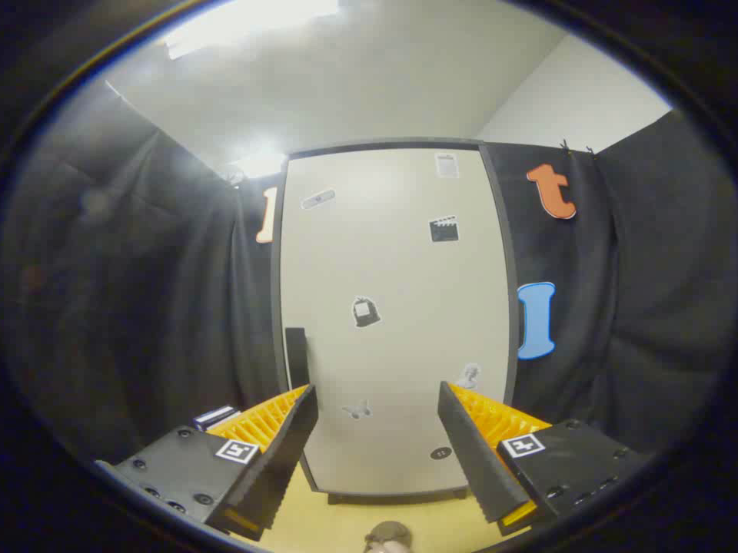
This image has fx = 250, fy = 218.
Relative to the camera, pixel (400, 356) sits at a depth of 34 centimeters.
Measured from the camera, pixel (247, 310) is 91 centimeters away.
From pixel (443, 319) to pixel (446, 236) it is 14 centimeters.
